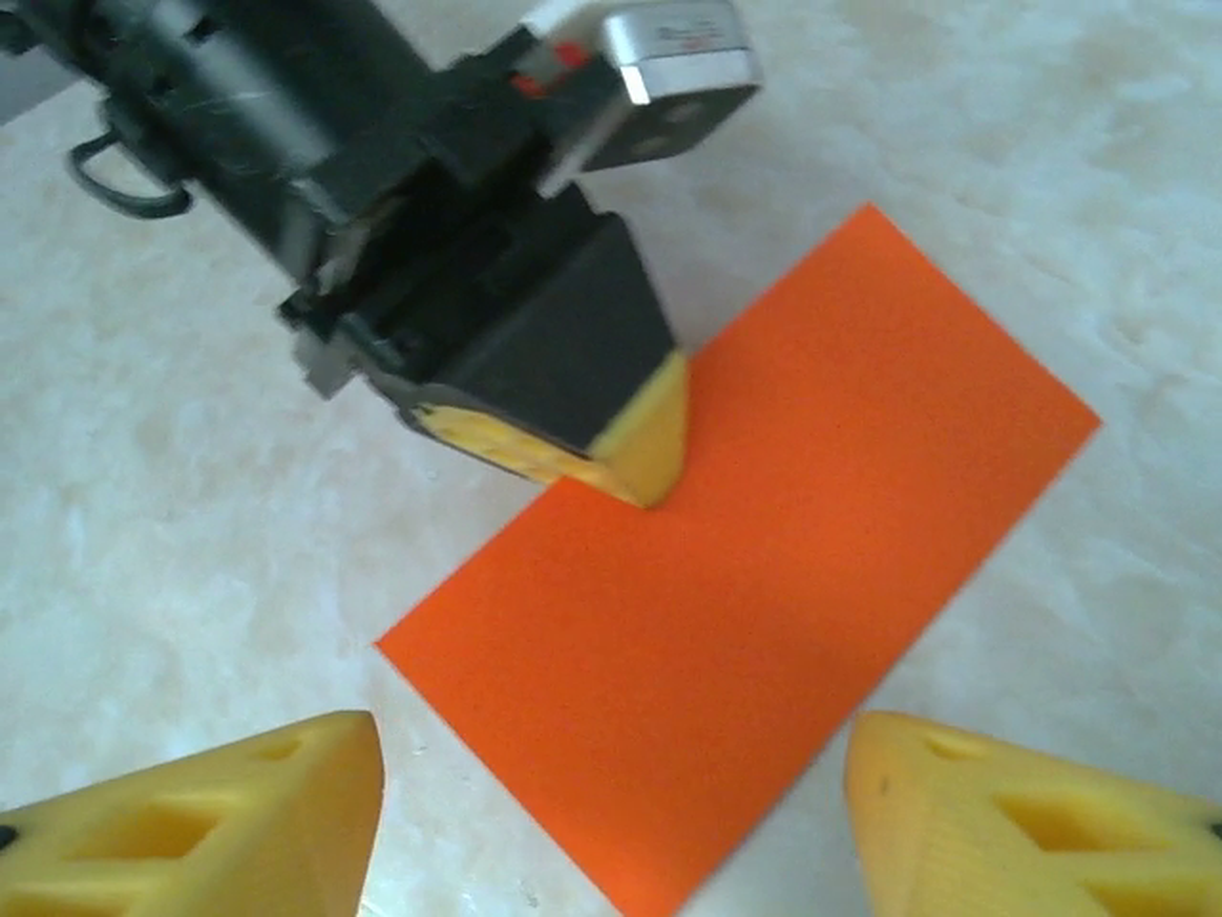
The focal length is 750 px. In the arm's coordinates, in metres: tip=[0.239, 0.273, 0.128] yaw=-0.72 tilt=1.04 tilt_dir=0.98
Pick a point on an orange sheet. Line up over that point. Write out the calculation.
Orange sheet: pixel (646, 669)
Where the gripper would land: (709, 846)
Gap right in the picture ≈ -0.010 m
Gap up in the picture ≈ 0.038 m
Picture right, in the arm's axes = (cos(yaw), sin(yaw)) = (cos(-0.72), sin(-0.72)) = (0.752, -0.659)
Picture up, in the arm's axes = (-sin(yaw), cos(yaw)) = (0.659, 0.752)
Move = gap right * picture right + gap up * picture up = -0.010 * (0.752, -0.659) + 0.038 * (0.659, 0.752) = (0.018, 0.035) m
Target = tip + move = (0.239, 0.273) + (0.018, 0.035) = (0.257, 0.308) m
Distance to move = sqrt(0.018^2 + 0.035^2) = 0.039 m
Lined up before the move (within 0.02 m)? 0.039 >= 0.02, so no
